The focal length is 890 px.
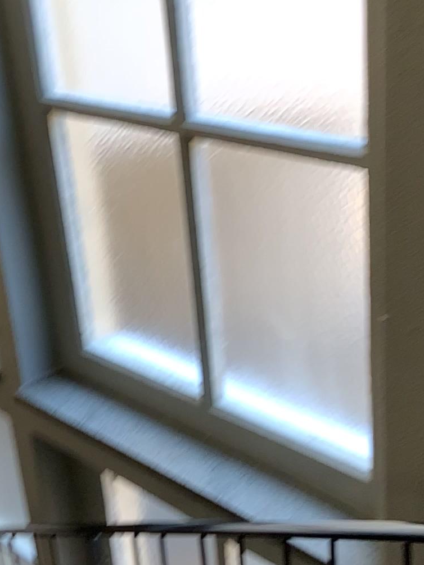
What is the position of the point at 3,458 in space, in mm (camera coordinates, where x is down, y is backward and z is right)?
(801, -4192, -949)

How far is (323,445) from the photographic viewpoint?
101 inches

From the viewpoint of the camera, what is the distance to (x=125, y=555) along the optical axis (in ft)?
8.80

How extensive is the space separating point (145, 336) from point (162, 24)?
3.94 ft

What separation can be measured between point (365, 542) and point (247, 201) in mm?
907

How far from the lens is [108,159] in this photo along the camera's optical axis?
9.35 feet

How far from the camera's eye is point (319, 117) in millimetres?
2045

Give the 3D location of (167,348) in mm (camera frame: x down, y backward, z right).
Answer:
(226, -3081, -151)

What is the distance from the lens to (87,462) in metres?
3.12

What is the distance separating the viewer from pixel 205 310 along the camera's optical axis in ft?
8.58

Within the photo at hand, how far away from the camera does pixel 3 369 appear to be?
342 centimetres

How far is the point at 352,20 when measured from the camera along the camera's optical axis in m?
1.76

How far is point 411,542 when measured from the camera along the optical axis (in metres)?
1.90

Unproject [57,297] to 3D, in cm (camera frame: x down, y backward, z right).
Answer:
(5, -309, -52)

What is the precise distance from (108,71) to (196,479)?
124 centimetres
